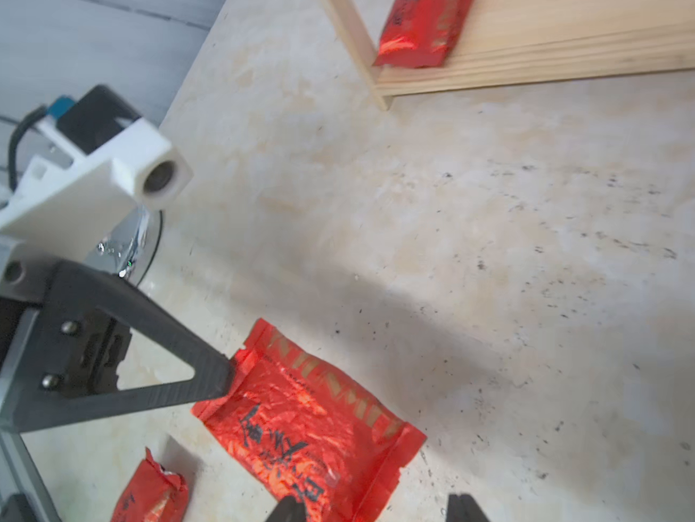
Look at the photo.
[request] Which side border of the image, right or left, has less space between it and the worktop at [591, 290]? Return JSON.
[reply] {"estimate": "right"}
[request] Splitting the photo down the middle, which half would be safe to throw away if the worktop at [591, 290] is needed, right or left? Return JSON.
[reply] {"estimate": "left"}
